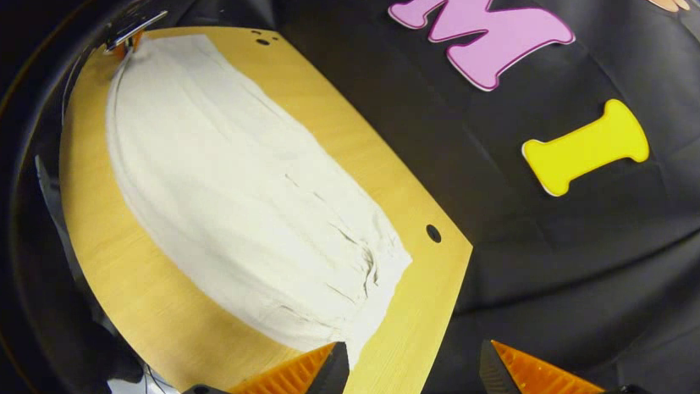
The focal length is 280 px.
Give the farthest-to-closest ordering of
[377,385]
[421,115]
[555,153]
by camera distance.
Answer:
[421,115] → [555,153] → [377,385]

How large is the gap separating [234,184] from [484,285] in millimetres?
761

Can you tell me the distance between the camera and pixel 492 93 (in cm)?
51.7

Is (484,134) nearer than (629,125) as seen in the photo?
No

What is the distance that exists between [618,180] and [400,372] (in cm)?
62.4

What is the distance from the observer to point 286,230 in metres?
0.38

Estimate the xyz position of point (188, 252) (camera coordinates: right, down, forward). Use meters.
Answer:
(-0.194, 0.063, 0.272)

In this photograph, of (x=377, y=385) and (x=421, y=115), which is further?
(x=421, y=115)

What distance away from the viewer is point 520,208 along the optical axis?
0.58 meters

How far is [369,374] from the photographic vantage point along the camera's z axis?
0.977ft

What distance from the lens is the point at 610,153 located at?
0.36 meters

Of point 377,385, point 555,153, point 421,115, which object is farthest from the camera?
point 421,115

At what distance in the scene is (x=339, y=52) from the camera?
727mm

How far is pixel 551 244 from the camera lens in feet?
1.80

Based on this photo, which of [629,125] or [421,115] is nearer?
[629,125]

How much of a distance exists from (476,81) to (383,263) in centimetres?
50.1

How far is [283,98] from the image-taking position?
61.3 cm

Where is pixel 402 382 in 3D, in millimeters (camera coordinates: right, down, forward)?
(62, 312, 311)

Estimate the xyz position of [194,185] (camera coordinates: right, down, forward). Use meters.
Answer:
(-0.212, -0.023, 0.323)

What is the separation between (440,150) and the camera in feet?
2.23

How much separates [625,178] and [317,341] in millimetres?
685

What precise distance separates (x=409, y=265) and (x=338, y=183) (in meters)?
0.23

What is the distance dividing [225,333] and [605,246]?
78.8cm
